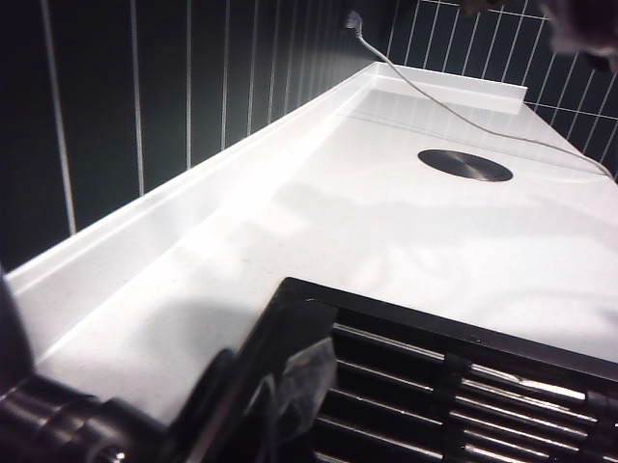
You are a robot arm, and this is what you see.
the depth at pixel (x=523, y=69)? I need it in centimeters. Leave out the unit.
164.2
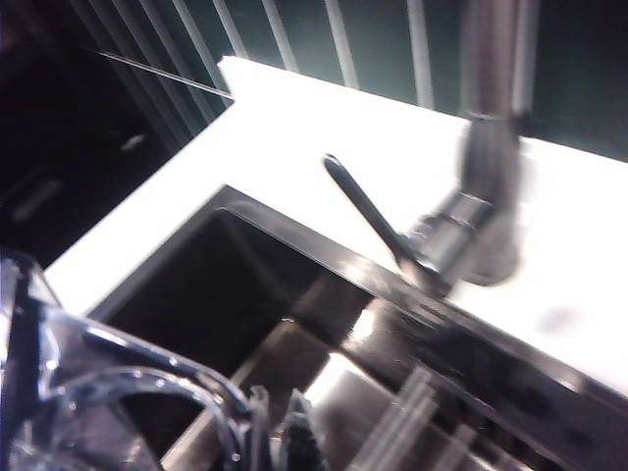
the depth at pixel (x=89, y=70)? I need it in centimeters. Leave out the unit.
80.6
